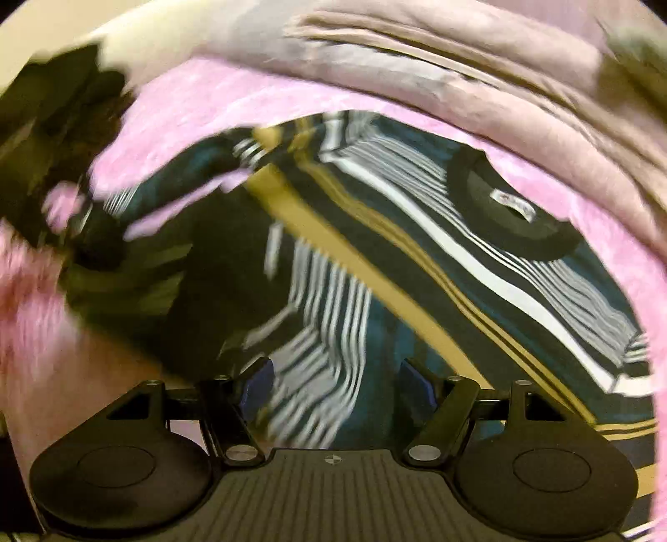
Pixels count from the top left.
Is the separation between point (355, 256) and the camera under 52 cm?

yes

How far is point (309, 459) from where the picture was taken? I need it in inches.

2.2

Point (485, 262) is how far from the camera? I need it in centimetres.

23.5

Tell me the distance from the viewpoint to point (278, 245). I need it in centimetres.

25.4

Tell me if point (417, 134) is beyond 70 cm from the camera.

no

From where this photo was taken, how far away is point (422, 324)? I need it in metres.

0.210

